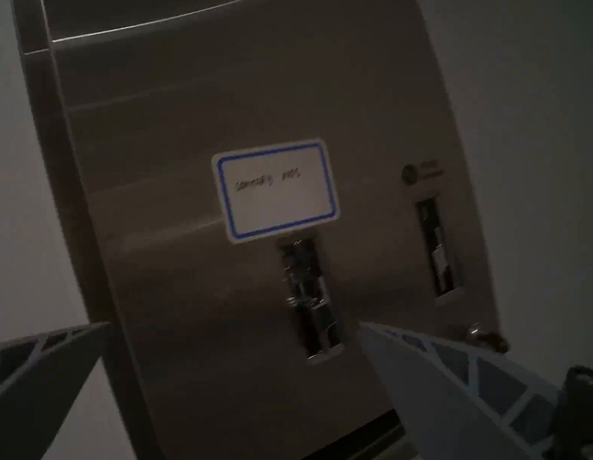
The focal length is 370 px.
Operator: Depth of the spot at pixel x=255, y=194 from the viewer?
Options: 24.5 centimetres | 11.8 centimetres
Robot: 24.5 centimetres
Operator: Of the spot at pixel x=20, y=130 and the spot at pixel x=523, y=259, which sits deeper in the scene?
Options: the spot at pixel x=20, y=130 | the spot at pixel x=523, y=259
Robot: the spot at pixel x=523, y=259
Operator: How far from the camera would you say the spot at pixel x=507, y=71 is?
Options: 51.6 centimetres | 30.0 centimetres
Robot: 51.6 centimetres
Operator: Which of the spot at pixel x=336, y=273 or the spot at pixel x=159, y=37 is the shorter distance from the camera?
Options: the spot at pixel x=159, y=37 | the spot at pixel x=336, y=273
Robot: the spot at pixel x=159, y=37
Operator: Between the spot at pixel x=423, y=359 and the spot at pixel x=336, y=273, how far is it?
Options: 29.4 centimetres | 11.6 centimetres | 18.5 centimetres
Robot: 18.5 centimetres
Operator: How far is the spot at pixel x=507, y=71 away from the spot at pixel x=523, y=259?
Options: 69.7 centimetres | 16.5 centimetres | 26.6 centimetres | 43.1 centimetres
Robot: 26.6 centimetres
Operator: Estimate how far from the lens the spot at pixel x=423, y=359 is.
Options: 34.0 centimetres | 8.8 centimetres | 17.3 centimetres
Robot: 8.8 centimetres
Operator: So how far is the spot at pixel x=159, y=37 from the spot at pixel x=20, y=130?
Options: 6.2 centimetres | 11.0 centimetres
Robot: 11.0 centimetres
